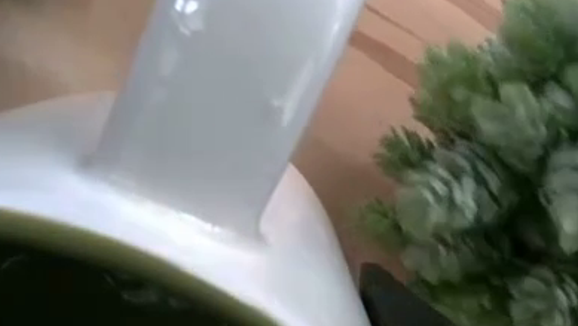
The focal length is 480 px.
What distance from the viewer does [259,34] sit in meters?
0.083

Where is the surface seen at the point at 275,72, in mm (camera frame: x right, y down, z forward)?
(-2, -15, 83)

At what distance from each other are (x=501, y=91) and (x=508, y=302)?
0.185ft

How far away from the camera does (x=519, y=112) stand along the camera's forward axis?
0.379 feet

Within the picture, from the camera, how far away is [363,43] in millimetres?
230

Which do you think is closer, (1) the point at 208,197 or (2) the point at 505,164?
(1) the point at 208,197

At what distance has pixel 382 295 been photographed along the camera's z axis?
0.085 meters

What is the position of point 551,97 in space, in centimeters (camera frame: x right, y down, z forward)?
(6.5, -1.6, 11.9)

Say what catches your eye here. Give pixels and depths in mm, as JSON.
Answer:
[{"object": "handle", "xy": [228, 70], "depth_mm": 82}]

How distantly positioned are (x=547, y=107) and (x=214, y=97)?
0.082 meters

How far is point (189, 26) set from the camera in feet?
0.265

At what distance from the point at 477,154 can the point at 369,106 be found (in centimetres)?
10.7

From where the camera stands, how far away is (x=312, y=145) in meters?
0.224

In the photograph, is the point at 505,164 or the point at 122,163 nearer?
the point at 122,163

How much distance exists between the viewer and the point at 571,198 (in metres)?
0.102

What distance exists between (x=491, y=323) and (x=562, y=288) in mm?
25

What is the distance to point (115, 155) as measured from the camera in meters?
0.078

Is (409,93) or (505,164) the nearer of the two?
(505,164)
